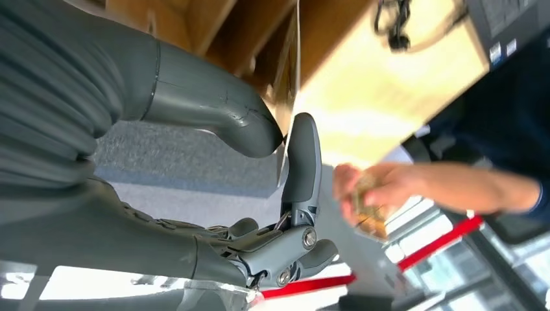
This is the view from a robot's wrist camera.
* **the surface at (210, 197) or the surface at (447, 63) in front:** surface at (447, 63)
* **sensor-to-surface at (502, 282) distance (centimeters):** 227.1
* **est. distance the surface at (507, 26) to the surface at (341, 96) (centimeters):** 25.1
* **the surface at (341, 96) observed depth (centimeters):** 39.2
